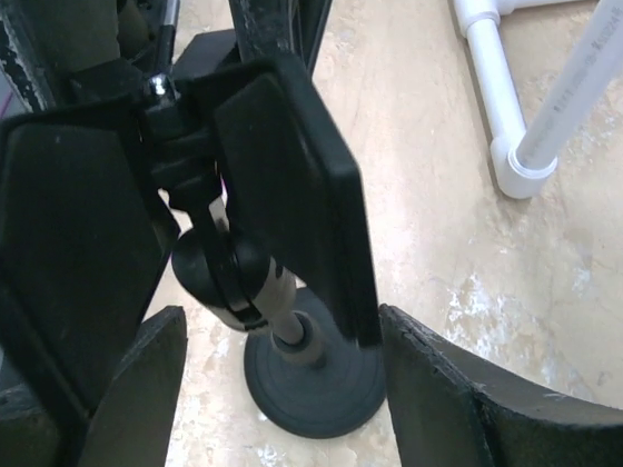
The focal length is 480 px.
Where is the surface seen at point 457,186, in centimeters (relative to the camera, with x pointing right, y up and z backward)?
(12.0, 3.9, -40.5)

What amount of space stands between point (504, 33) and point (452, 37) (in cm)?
4.6

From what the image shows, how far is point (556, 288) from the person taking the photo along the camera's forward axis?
36.6 cm

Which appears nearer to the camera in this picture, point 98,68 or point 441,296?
point 98,68

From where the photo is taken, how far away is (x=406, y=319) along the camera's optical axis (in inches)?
5.03

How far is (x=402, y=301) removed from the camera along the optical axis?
1.231ft

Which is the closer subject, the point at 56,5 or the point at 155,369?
the point at 56,5

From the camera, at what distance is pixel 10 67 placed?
0.306 feet

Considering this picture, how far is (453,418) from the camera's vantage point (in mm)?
85

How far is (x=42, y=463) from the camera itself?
2.38 inches

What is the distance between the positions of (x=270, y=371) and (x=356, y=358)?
64 millimetres

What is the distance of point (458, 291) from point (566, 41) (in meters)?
0.258

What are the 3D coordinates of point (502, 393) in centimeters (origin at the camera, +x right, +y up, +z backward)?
(3.1, -2.6, -8.0)

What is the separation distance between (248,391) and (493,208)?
240 mm

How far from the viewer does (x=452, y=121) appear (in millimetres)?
428

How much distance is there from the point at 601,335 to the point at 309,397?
8.33 inches

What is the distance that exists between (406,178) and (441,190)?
1.18 inches

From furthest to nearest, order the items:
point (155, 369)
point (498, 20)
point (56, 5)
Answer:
point (498, 20), point (155, 369), point (56, 5)

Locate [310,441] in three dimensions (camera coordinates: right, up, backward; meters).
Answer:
(-0.001, -0.149, -0.346)

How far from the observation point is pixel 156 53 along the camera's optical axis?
481mm

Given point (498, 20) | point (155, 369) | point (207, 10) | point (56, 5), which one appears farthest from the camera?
point (207, 10)

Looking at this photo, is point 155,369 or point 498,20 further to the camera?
point 498,20

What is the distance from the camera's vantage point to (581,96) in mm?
271
